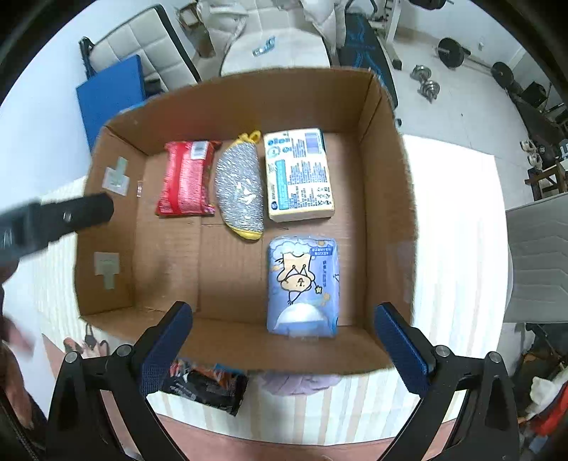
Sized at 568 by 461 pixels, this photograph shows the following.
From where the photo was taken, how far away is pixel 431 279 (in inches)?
8.87

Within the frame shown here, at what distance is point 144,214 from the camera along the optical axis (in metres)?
0.279

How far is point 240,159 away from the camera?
0.243 m

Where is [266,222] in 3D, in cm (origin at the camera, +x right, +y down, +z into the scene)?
(-1.6, -2.1, 25.5)

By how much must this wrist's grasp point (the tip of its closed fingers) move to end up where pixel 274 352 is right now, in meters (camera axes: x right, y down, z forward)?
(-0.006, 0.052, 0.030)

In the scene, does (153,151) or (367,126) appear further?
(153,151)

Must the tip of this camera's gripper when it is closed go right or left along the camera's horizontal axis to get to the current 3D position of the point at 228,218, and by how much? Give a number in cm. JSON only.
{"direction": "left", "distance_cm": 5.9}

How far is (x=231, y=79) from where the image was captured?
0.573 ft

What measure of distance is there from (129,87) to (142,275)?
708mm

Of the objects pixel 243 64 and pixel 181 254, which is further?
pixel 243 64

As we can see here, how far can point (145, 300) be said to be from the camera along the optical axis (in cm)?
27.2

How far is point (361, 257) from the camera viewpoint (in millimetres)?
239

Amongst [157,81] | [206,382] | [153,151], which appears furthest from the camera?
[157,81]

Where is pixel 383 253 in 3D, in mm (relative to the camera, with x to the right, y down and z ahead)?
(92, 11, 183)

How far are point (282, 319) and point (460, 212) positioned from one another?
0.887 feet

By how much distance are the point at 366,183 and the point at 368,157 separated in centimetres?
3.1

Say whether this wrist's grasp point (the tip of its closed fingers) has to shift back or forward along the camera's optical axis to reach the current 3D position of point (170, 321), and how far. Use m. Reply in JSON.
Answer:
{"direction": "back", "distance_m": 0.048}

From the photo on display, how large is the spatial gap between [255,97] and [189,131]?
0.108 meters

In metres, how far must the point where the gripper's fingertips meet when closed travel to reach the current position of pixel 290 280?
0.084

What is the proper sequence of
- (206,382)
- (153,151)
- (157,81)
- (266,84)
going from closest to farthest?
(266,84) → (206,382) → (153,151) → (157,81)

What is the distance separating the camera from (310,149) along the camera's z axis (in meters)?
0.212

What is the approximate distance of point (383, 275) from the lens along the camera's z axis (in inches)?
7.12

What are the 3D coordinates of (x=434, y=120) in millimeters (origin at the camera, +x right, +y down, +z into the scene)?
(907, -708, 919)

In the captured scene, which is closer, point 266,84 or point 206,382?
point 266,84

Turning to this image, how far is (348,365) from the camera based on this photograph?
0.423ft

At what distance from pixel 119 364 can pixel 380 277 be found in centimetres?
20.3

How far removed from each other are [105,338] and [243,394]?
28.0 centimetres
